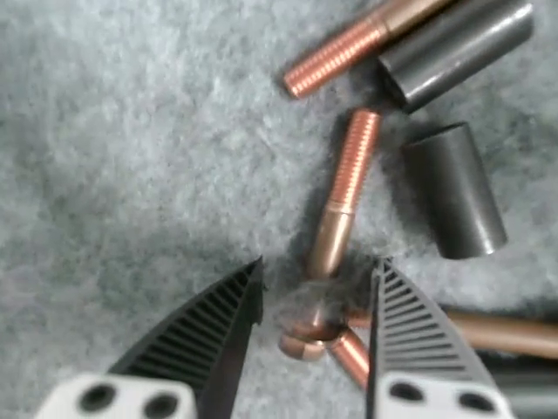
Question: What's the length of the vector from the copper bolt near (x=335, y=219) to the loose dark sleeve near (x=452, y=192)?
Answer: About 0.032 meters.

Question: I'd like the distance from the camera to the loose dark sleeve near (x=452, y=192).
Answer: About 0.102 meters.

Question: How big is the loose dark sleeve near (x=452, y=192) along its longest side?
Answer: About 0.035 meters.

